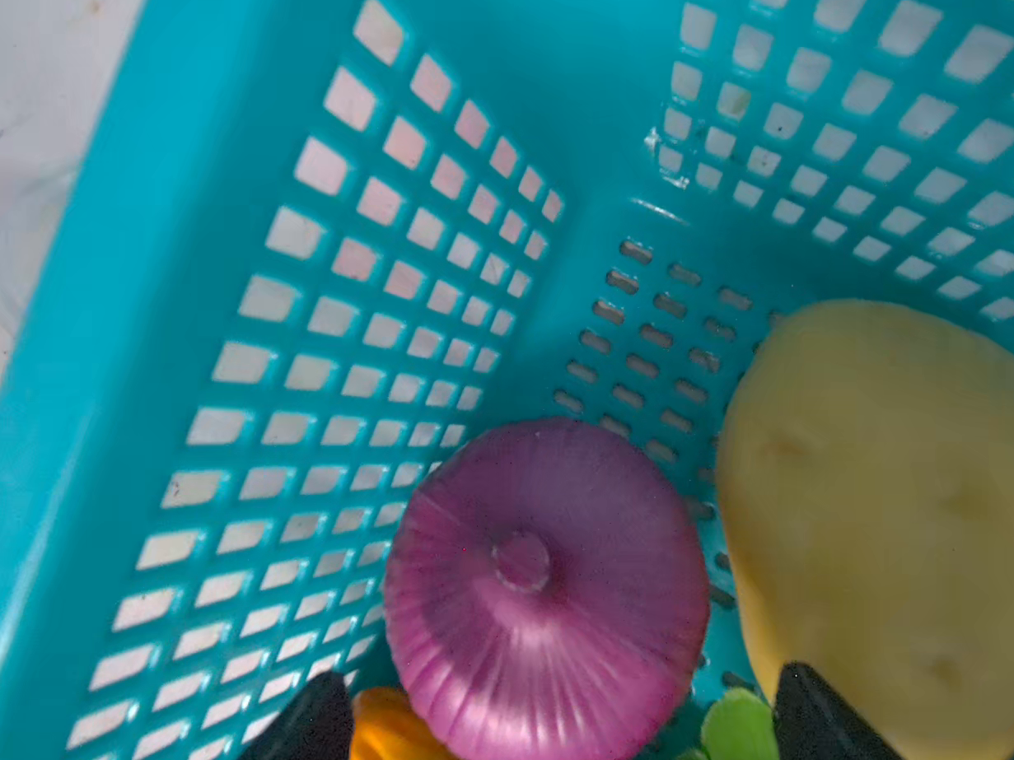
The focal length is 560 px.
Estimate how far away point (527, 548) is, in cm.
10.6
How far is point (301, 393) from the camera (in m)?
0.101
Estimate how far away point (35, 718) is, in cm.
8.1
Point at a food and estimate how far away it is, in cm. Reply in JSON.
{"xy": [899, 512], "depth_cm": 9.8}
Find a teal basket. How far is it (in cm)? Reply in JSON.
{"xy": [516, 124], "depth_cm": 12.0}
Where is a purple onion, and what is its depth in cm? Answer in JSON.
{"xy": [549, 588], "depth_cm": 10.8}
